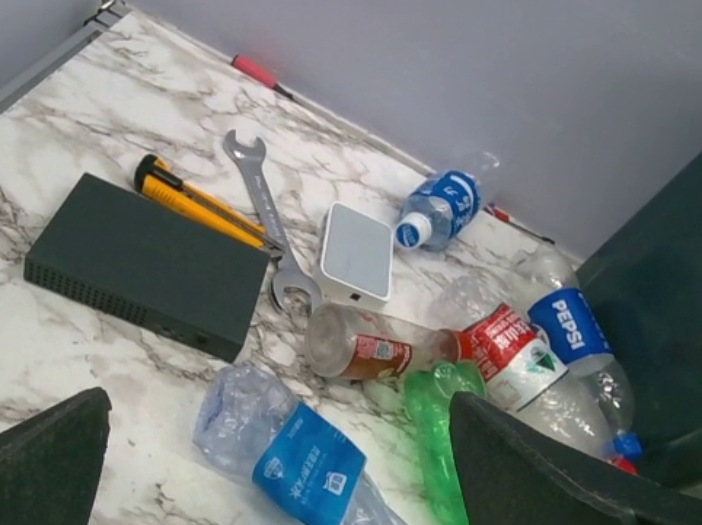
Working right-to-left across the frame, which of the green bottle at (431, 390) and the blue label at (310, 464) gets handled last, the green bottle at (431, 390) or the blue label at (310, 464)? The blue label
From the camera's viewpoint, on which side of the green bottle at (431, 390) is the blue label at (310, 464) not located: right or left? Right
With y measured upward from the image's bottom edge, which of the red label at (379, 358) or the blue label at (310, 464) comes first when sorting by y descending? The red label
